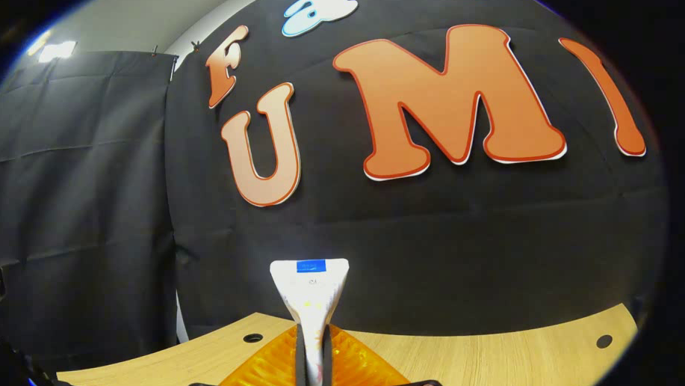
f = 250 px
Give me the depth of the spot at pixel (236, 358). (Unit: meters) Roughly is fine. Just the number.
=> 0.36
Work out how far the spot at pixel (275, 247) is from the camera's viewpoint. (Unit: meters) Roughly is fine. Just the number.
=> 0.57
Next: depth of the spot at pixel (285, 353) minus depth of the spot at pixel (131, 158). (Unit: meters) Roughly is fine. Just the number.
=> -0.49
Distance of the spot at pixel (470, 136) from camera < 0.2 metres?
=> no
